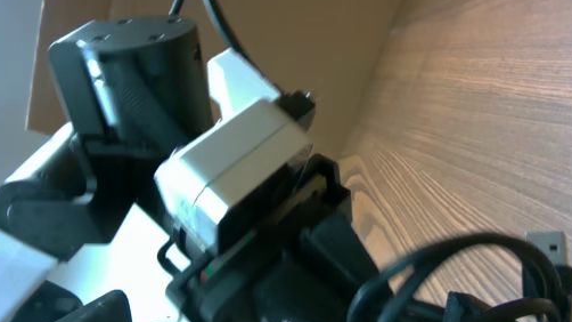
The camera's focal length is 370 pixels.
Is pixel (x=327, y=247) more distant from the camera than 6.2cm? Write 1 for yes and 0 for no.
1

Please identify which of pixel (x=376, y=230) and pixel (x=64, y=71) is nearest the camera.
Pixel (x=64, y=71).

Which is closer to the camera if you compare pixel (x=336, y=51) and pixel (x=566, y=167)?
Pixel (x=566, y=167).

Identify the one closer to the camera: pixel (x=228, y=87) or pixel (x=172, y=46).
Pixel (x=228, y=87).

